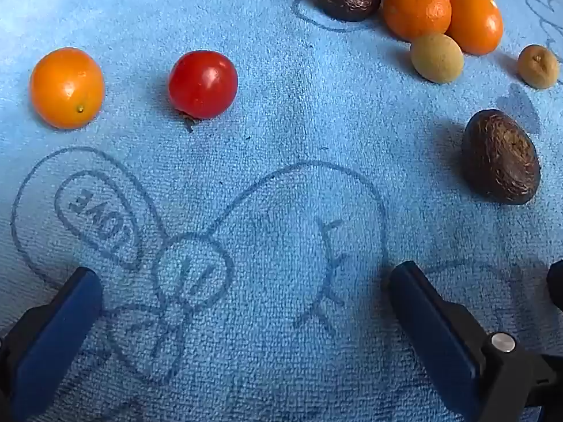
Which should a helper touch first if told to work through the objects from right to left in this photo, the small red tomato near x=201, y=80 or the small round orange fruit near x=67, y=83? the small red tomato
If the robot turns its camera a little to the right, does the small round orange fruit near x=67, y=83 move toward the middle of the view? no
